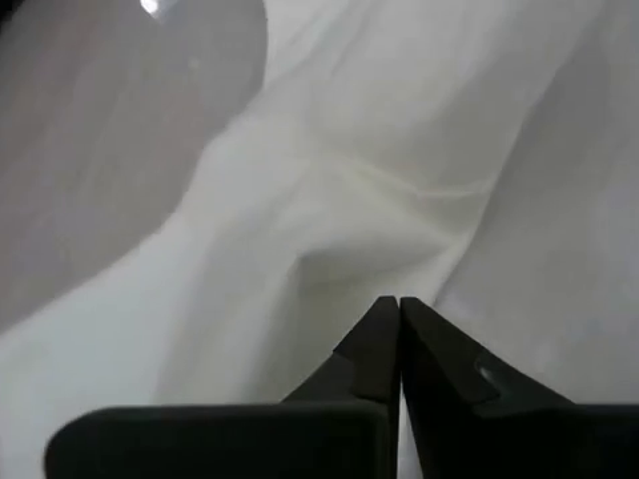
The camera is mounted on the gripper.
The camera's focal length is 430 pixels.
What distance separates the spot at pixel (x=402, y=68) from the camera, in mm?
Roughly 175 mm from the viewpoint.
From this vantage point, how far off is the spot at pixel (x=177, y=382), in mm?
About 157 mm from the camera.
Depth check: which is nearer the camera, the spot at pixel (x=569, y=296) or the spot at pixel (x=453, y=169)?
The spot at pixel (x=569, y=296) is closest.
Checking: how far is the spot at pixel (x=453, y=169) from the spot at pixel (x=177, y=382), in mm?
Around 126 mm, point to point.
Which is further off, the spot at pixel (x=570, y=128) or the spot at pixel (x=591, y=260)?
the spot at pixel (x=570, y=128)
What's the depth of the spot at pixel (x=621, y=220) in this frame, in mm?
Maybe 128 mm.
